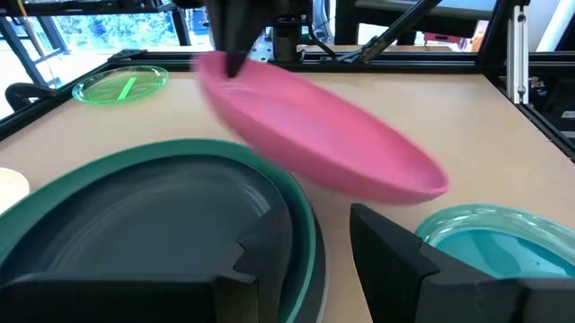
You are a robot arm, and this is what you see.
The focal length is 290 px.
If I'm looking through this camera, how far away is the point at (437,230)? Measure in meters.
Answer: 0.241 m.
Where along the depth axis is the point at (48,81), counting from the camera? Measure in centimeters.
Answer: 247.5 cm.
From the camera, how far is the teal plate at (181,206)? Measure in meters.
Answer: 0.264 m.
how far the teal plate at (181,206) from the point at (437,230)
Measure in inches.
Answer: 8.8 in.
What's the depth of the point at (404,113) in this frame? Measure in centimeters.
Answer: 41.6 cm.
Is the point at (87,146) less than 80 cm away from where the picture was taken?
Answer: Yes.
